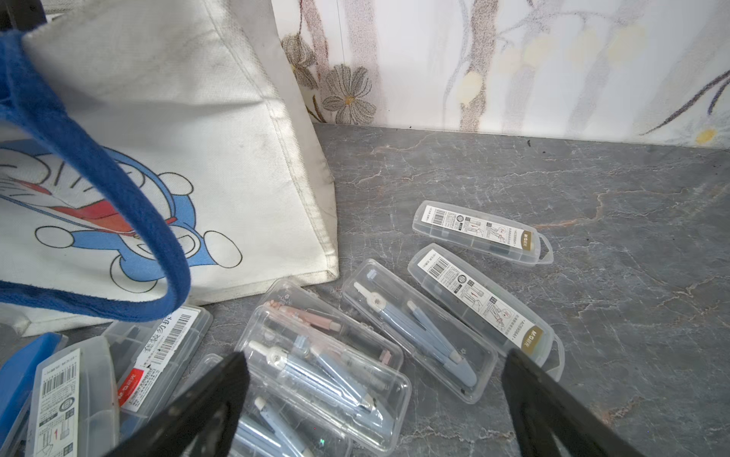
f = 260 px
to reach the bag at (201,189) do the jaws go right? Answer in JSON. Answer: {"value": false}
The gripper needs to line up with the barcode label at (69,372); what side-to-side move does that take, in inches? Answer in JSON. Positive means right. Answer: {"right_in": -9.1}
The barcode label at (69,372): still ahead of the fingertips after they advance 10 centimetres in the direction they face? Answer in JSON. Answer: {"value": false}
